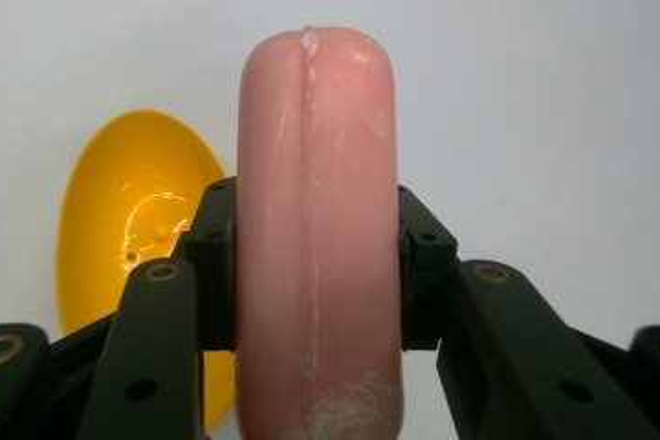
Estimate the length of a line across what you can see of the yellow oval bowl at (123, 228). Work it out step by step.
Physical span ≈ 8.6 cm
Edges: (58, 297), (182, 124)
Apparent span = √((182 − 58)² + (297 − 124)²) = 213 px
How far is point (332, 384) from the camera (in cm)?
6.3
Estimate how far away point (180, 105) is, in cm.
22.5
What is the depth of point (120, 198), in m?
0.176
